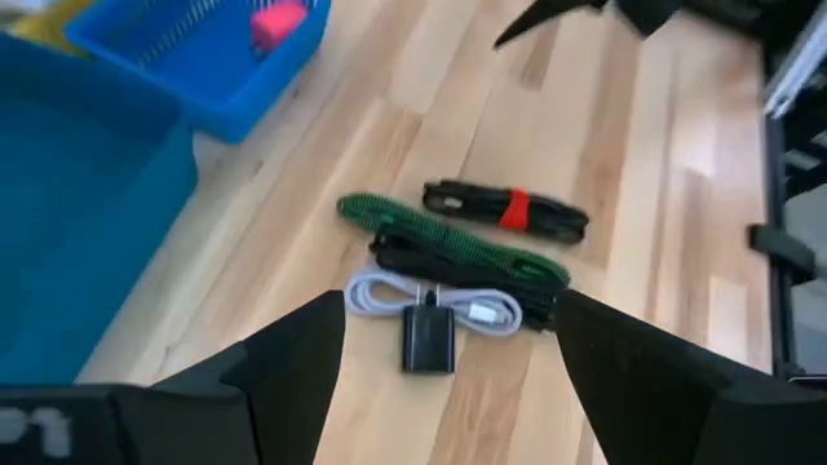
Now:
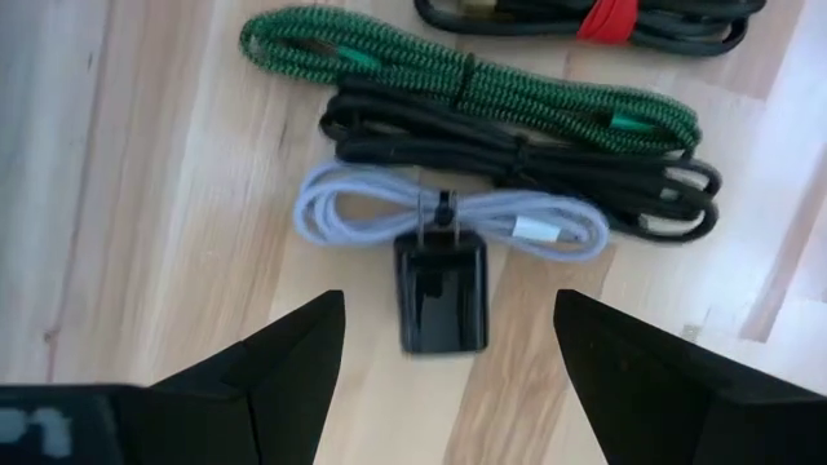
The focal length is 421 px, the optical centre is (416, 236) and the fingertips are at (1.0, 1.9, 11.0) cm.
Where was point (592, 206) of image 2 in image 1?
[512, 297]
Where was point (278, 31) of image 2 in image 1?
[356, 202]
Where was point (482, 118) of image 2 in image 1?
[453, 255]
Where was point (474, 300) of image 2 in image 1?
[447, 343]
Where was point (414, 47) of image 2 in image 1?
[420, 216]
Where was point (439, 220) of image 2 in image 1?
[428, 301]
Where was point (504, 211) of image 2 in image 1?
[464, 298]
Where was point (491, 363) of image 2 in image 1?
[456, 415]
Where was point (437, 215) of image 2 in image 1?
[426, 298]
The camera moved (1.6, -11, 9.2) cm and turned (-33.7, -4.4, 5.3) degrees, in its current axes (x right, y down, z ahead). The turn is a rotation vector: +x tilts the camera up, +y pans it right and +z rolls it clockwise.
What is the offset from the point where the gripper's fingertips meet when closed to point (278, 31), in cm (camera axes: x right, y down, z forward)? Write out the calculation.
Match in image 1: (356, 202)
Lens distortion: small
Without the rotation = (356, 202) rotated by (33.7, 4.4, -5.3) degrees = (361, -88)
Parallax in y = -88 - 31 = -119 px
Pixels from centre = -88 - 236 = -324 px
Depth = (focal length × move down - pixels from centre × move ahead) / parallax = (421 × (-11) - (-324) × 9.2) / (-119) = (-4631 - (-2980.8)) / (-119) = -1650.2 / (-119) = 13.9 cm
Right of the camera = (x - centre x) × depth / focal length = (278 - 416) × 13.9 / 421 = -4.6 cm
Down from the camera = (y - centre y) × depth / focal length = (31 - 236) × 13.9 / 421 = -6.8 cm
Offset = (right, down, depth) - fingertips = (-4.6, -6.8, 13.9) - (1.0, 1.9, 11.0) = (-5.6, -8.7, 2.9) cm
Would the fingertips close on that exact spot? no
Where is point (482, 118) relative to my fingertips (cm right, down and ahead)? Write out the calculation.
Match in image 1: (453, 255)
Lens distortion: small
Without the rotation = (453, 255) rotated by (33.7, 4.4, -5.3) degrees = (485, -26)
Parallax in y = -26 - 118 = -144 px
Pixels from centre = -26 - 236 = -262 px
Depth = (focal length × move down - pixels from centre × move ahead) / parallax = (421 × (-11) - (-262) × 9.2) / (-144) = (-4631 - (-2410.4)) / (-144) = -2220.6 / (-144) = 15.4 cm
Right of the camera = (x - centre x) × depth / focal length = (482 - 416) × 15.4 / 421 = 2.4 cm
Down from the camera = (y - centre y) × depth / focal length = (118 - 236) × 15.4 / 421 = -4.3 cm
Offset = (right, down, depth) - fingertips = (2.4, -4.3, 15.4) - (1.0, 1.9, 11.0) = (1.4, -6.2, 4.4) cm
Would the fingertips close on that exact spot? no
